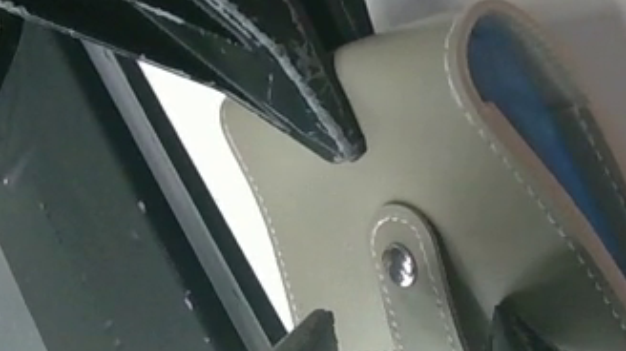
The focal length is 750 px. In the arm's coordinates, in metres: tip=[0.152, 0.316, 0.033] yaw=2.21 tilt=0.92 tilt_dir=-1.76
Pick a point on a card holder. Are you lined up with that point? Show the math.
Card holder: at (439, 180)
Spot straight below the gripper: (426, 316)
Gap right in the image ≈ 0.007 m
Gap up in the image ≈ 0.030 m
Image right, in the arm's axes = (cos(yaw), sin(yaw)) = (cos(2.21), sin(2.21)) = (-0.597, 0.803)
Image up, in the arm's axes = (-sin(yaw), cos(yaw)) = (-0.803, -0.597)
Move = gap right × image right + gap up × image up = 0.007 × (-0.597, 0.803) + 0.030 × (-0.803, -0.597) = (-0.028, -0.012) m
Target = tip + move = (0.152, 0.316) + (-0.028, -0.012) = (0.124, 0.304) m
Distance to move = √((-0.028)² + (-0.012)²) = 0.030 m
Lined up (within 0.02 m)? 0.030 ≥ 0.02, so no
